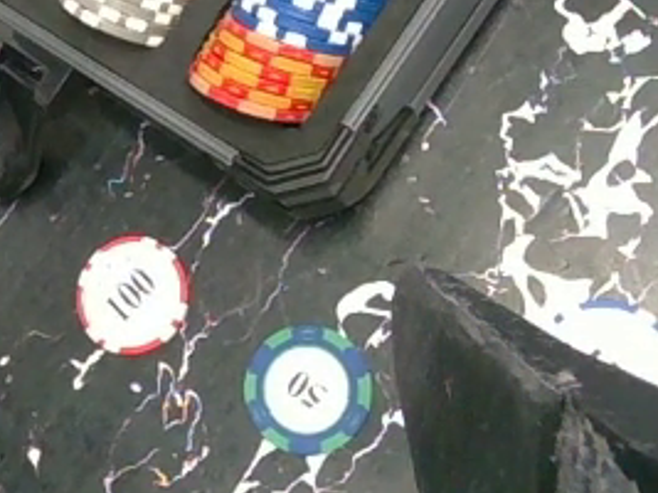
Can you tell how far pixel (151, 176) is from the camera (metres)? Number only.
0.365
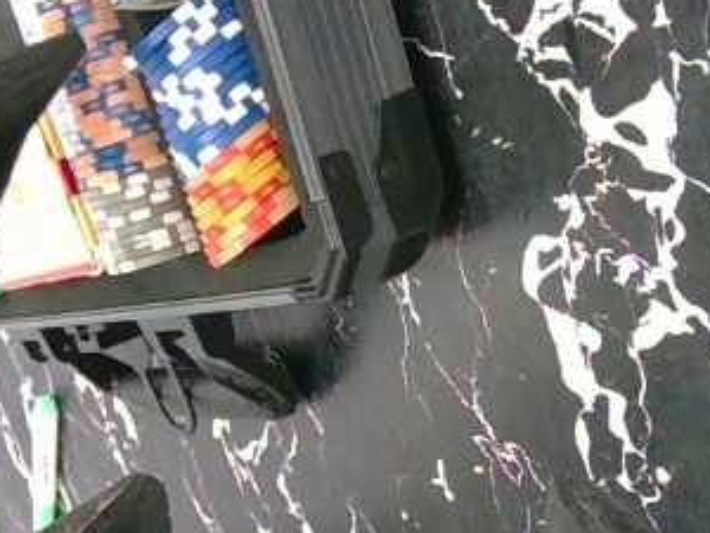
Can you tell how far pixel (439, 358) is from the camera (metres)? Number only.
0.331
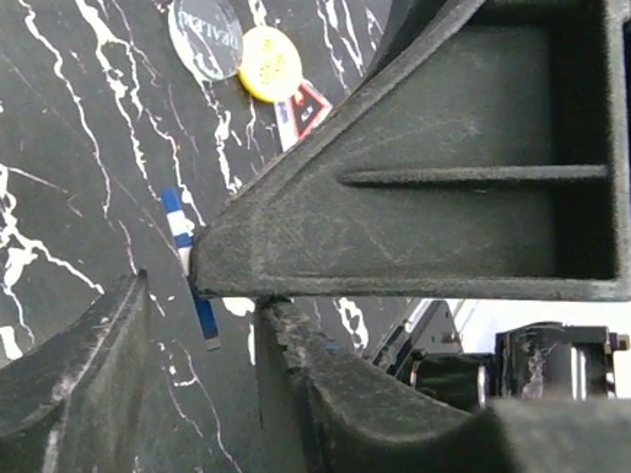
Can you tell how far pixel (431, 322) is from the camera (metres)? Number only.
0.574
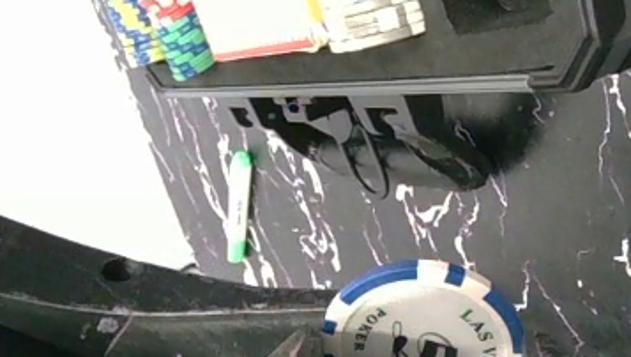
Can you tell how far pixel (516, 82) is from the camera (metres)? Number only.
0.212
